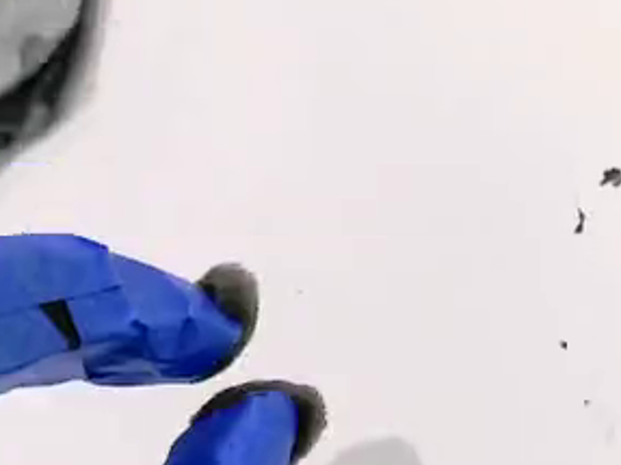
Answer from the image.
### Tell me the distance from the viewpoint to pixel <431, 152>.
Around 7.3 in.

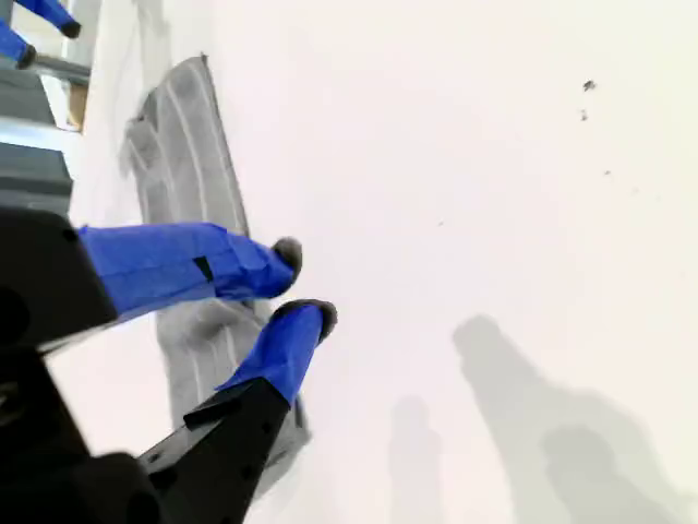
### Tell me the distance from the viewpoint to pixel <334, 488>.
Around 10.2 in.

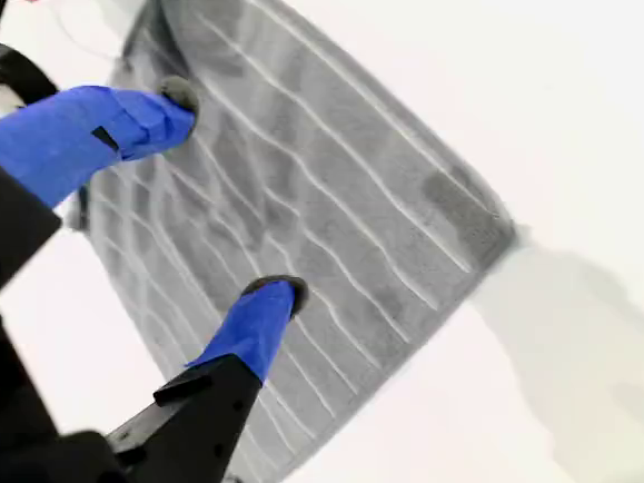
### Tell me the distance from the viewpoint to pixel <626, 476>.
Around 7.4 in.

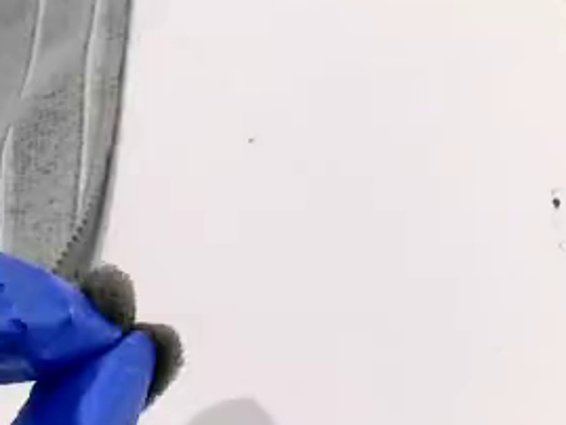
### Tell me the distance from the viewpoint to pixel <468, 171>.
Around 5.7 in.

